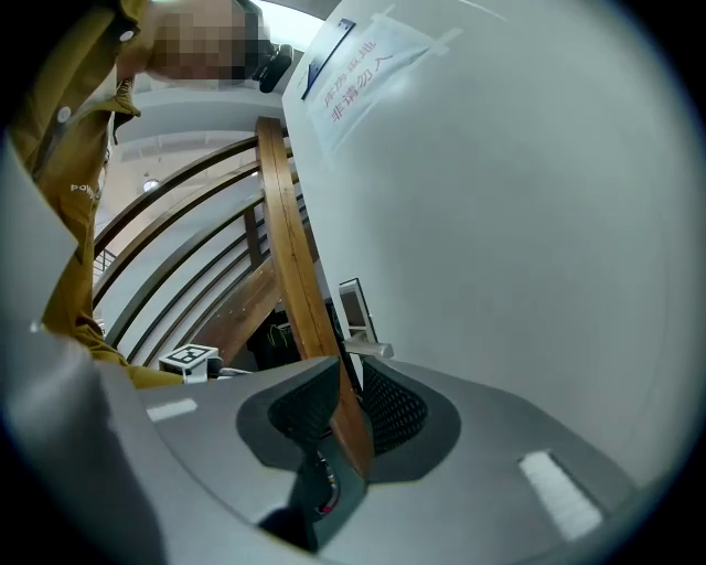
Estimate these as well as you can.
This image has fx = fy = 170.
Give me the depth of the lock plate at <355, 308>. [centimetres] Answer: Around 35.9 cm
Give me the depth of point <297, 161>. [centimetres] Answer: Around 45.6 cm
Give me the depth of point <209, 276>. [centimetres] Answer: Around 153.7 cm
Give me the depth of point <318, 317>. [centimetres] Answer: Around 71.3 cm
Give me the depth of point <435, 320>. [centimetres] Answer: Around 22.3 cm
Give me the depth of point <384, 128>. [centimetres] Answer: Around 21.1 cm
